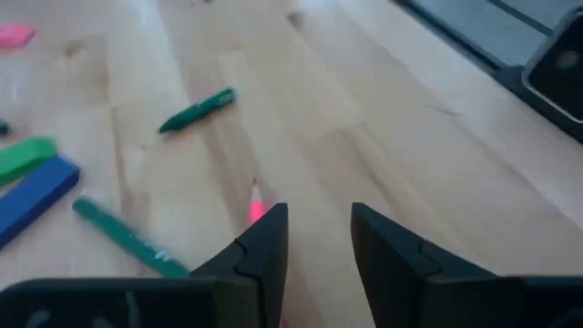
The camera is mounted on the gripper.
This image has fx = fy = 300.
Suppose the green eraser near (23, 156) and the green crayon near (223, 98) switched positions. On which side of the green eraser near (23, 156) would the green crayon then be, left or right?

left

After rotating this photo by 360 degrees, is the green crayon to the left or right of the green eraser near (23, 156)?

right

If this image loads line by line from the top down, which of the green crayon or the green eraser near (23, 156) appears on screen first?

the green crayon

